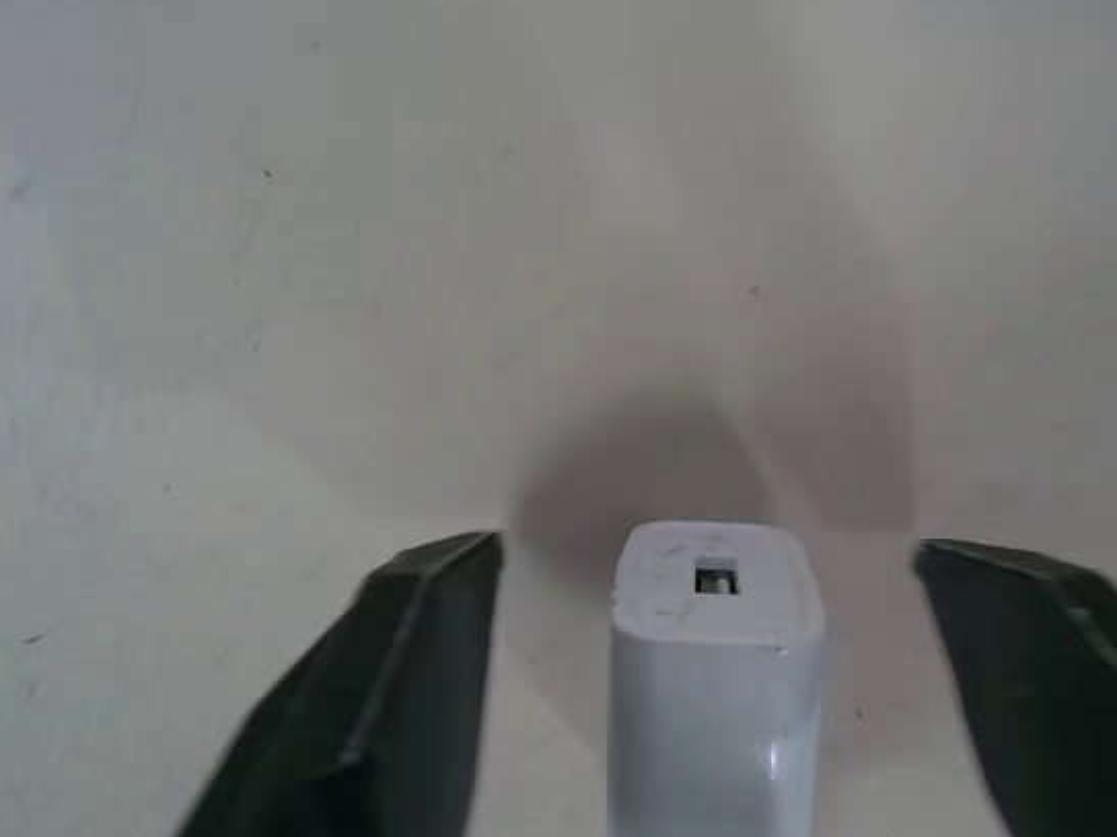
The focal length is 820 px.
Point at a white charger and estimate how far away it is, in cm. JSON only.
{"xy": [718, 617], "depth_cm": 8.6}
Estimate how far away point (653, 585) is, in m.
0.09
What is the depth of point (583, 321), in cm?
10.8
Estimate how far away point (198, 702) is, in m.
0.12
